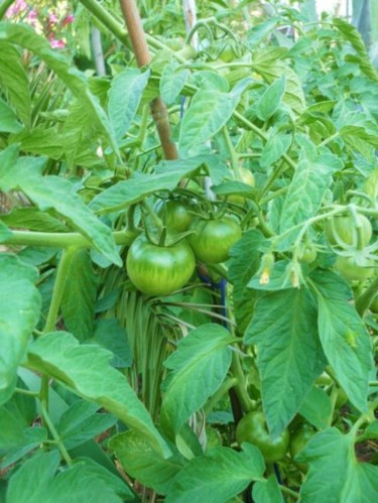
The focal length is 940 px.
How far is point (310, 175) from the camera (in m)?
0.78
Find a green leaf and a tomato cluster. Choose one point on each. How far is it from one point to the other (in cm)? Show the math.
Green leaf: pixel (285, 352), depth ≈ 81.0 cm
Tomato cluster: pixel (183, 250), depth ≈ 86.9 cm
Gap across the image ≈ 12.4 cm
Depth gap = 86.9 − 81.0 = 5.9 cm
Total distance = √(gap across the image² + depth gap²) = √(12.4² + 5.9²) = 13.7 cm
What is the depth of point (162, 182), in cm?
79.1
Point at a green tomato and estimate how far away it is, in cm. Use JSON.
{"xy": [159, 266], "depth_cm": 84.1}
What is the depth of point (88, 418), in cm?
83.7
